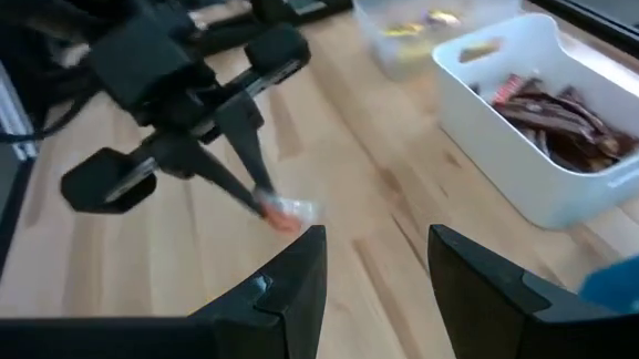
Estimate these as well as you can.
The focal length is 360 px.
Sideways distance, fingertips to the white bin @ 557,196?
138 mm to the right.

remaining TCP advance to the white bin @ 557,196?
145 mm.

